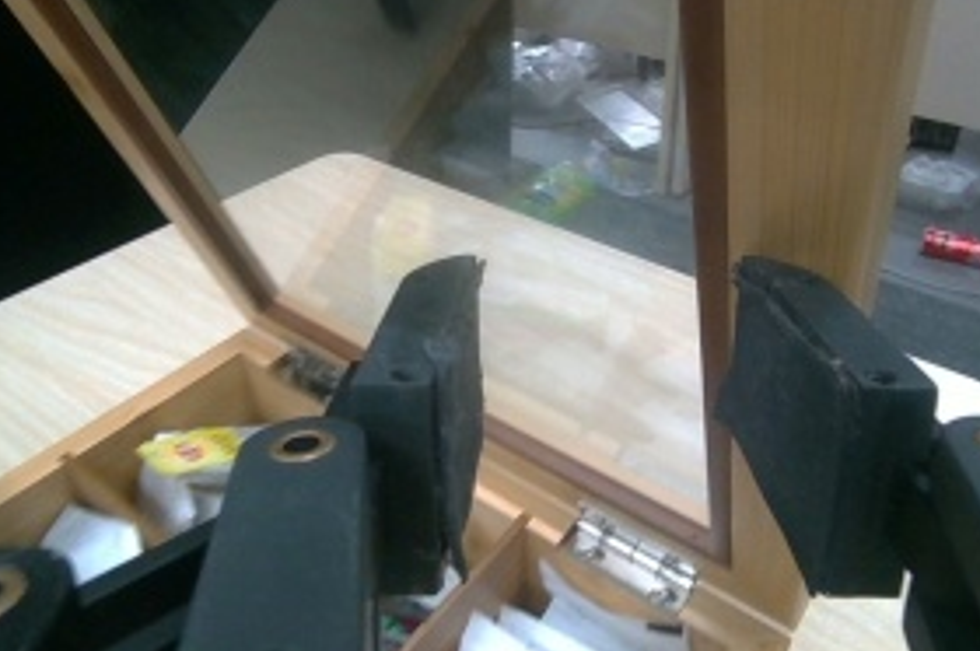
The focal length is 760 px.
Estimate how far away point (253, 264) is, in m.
0.275
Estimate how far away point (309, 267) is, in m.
0.255
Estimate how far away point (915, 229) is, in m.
1.692
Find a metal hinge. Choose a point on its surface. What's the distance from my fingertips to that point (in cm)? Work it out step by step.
Where the fingertips would meet: pixel (597, 307), depth ~ 11.2 cm
Metal hinge: pixel (656, 572), depth ~ 21.3 cm
Forward = object depth - fingertip depth = 21.3 - 11.2 = 10.1 cm
Right of the fingertips ~ 2.4 cm
Down from the fingertips ~ 8.1 cm
Total distance = sqrt(forward**2 + right**2 + down**2) = sqrt(10.1**2 + 2.4**2 + 8.1**2) = 13.2 cm
